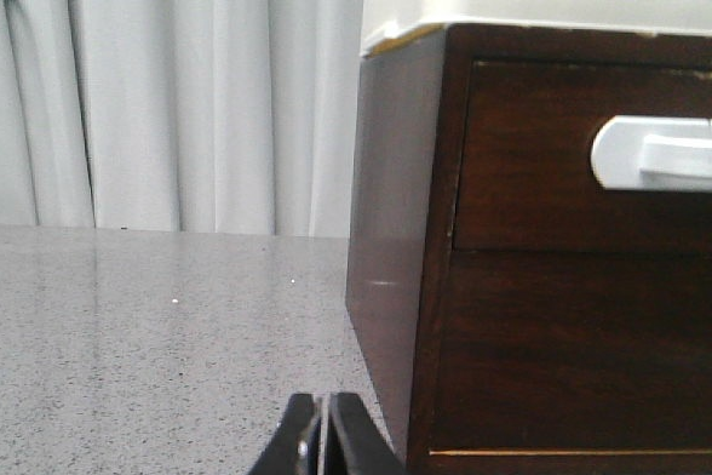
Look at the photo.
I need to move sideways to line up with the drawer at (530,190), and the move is 9.3 centimetres right.
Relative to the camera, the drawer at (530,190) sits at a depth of 26.5 centimetres.
